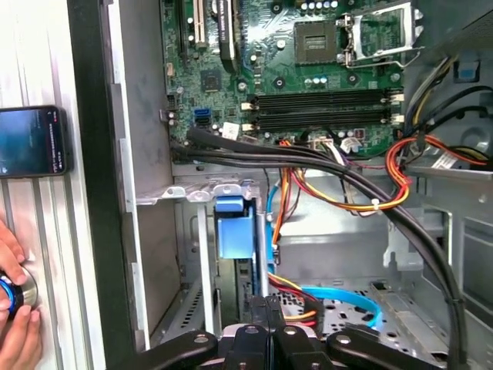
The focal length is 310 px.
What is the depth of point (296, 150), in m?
0.264
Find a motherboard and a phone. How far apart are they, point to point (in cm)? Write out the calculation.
Motherboard: at (257, 69), depth ≈ 31.5 cm
Phone: at (33, 131), depth ≈ 34.3 cm
Offset in the image plane ≈ 26.1 cm
Depth offset = 34.3 - 31.5 = 2.8 cm
Distance = sqrt(offset in the image plane^2 + depth offset^2) = sqrt(26.1^2 + 2.8^2) = 26.2 cm
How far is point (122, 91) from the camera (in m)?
0.177
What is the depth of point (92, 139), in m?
0.175
